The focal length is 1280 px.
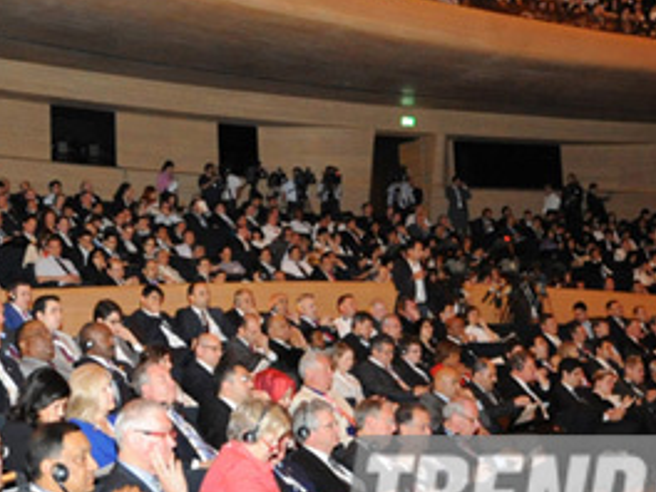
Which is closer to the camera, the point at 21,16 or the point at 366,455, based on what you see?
the point at 366,455

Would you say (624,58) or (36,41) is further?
(624,58)

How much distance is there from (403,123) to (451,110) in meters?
0.79

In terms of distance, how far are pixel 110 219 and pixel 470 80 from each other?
17.7 ft

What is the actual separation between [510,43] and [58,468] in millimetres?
11257

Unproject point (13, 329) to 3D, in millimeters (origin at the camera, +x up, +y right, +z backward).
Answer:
(-429, -1621, -6521)

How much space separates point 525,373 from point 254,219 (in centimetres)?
413

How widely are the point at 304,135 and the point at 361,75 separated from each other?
1.35 metres

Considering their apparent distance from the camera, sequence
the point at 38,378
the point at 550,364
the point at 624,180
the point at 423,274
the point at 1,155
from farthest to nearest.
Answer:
1. the point at 624,180
2. the point at 1,155
3. the point at 423,274
4. the point at 550,364
5. the point at 38,378

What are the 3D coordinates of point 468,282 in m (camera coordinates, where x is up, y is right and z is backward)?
(-0.32, 1.23, -11.38)

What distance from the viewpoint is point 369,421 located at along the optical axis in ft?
14.4

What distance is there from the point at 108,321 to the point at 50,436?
131 inches

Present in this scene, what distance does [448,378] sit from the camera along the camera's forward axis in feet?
21.2

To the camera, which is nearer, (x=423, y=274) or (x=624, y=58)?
(x=423, y=274)

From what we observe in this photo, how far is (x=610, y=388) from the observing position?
782 cm

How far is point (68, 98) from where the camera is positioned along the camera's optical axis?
13.0 metres

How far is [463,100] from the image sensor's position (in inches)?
603

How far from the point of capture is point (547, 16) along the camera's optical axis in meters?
14.1

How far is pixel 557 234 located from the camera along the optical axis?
1405 cm

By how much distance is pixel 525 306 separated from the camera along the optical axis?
10464 millimetres

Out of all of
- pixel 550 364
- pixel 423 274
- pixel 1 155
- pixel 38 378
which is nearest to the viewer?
pixel 38 378

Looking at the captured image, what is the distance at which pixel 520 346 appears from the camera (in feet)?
28.9

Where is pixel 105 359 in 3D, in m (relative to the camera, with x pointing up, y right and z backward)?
(-0.50, -0.98, -5.59)
